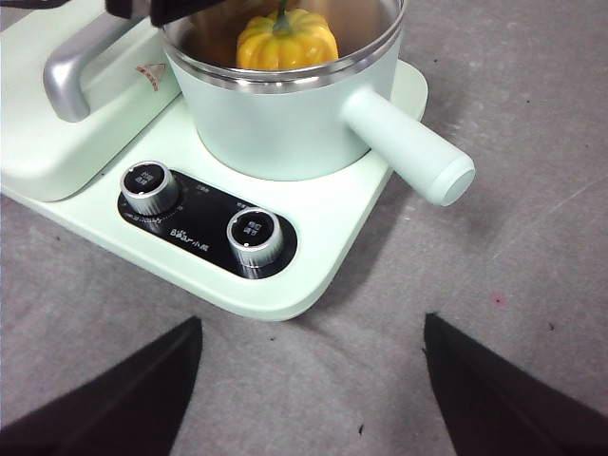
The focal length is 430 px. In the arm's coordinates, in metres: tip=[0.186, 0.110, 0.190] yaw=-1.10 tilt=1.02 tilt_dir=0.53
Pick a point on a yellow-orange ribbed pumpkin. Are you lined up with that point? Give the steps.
Yellow-orange ribbed pumpkin: at (286, 40)
Spot straight below the gripper: (340, 446)
Error right in the image ≈ -0.024 m
Error up in the image ≈ 0.242 m
Image right, in the arm's axes = (cos(yaw), sin(yaw)) = (cos(-1.10), sin(-1.10)) = (0.454, -0.891)
Image up, in the arm's axes = (-sin(yaw), cos(yaw)) = (0.891, 0.454)
Move = error right × image right + error up × image up = -0.024 × (0.454, -0.891) + 0.242 × (0.891, 0.454) = (0.205, 0.131) m
Target = tip + move = (0.186, 0.110) + (0.205, 0.131) = (0.391, 0.241) m
Length of the move = √(0.205² + 0.131²) = 0.243 m
Lined up (within 0.02 m)? 0.243 ≥ 0.02, so no
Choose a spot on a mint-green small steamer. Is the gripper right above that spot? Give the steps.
Mint-green small steamer: at (286, 123)
Spot straight below the gripper: (340, 446)
Error right in the image ≈ -0.021 m
Error up in the image ≈ 0.153 m
Image right, in the arm's axes = (cos(yaw), sin(yaw)) = (cos(-1.10), sin(-1.10)) = (0.454, -0.891)
Image up, in the arm's axes = (-sin(yaw), cos(yaw)) = (0.891, 0.454)
Move = error right × image right + error up × image up = -0.021 × (0.454, -0.891) + 0.153 × (0.891, 0.454) = (0.127, 0.088) m
Target = tip + move = (0.186, 0.110) + (0.127, 0.088) = (0.313, 0.198) m
Length of the move = √(0.127² + 0.088²) = 0.155 m
Lined up (within 0.02 m)? 0.155 ≥ 0.02, so no
